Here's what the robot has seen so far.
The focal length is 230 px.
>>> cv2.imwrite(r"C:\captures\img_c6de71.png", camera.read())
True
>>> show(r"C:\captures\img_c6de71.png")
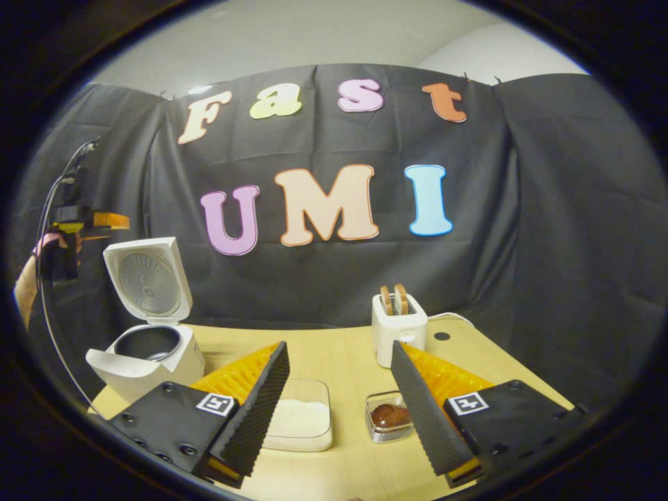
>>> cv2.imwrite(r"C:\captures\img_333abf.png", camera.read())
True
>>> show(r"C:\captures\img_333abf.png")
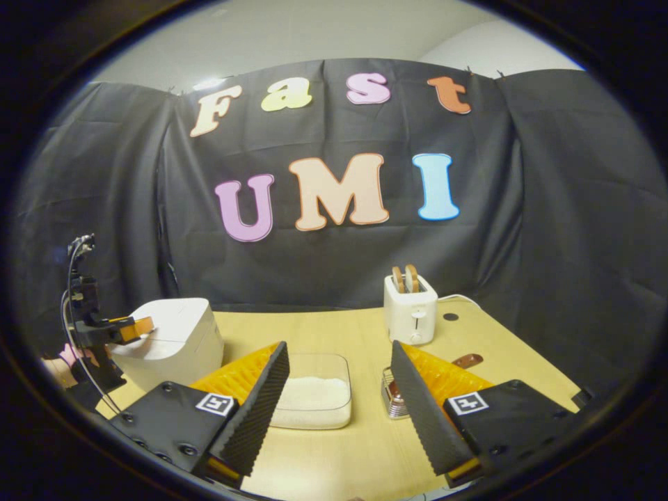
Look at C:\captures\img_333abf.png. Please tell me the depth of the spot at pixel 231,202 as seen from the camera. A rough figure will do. 844 millimeters
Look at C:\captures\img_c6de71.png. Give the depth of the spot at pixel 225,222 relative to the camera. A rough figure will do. 805 millimeters
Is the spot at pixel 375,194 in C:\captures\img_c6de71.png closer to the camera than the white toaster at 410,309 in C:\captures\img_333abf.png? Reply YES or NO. NO
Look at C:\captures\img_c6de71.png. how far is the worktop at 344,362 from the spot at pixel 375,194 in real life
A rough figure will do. 641 millimeters
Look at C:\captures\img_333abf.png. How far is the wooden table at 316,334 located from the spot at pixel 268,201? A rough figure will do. 582 millimeters
